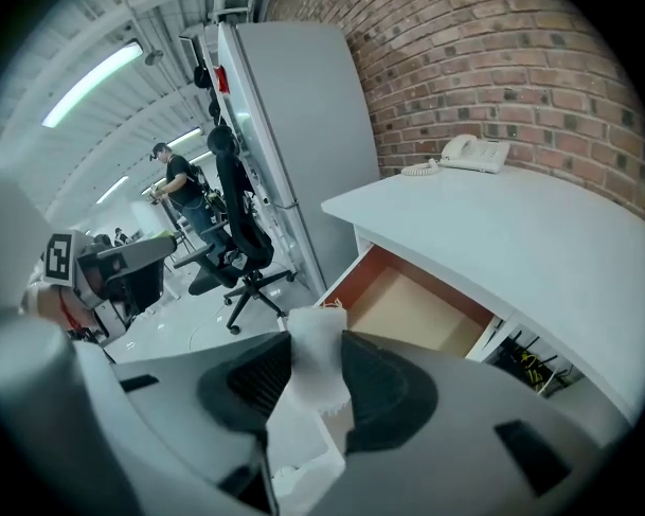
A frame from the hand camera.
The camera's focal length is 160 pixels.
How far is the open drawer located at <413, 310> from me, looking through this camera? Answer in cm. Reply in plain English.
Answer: The depth of the open drawer located at <413, 310> is 32.3 cm.
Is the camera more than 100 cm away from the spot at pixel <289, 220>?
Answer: no
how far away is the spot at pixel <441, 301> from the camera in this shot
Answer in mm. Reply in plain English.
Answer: The spot at pixel <441, 301> sits 296 mm from the camera.
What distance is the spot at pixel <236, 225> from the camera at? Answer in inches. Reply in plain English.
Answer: The camera sees the spot at pixel <236, 225> at a depth of 30.0 in.
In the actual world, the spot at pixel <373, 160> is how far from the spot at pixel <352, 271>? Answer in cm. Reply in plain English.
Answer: The real-world distance between the spot at pixel <373, 160> and the spot at pixel <352, 271> is approximately 65.6 cm.
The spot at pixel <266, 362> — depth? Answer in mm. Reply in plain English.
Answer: The spot at pixel <266, 362> lies at roughly 74 mm from the camera.
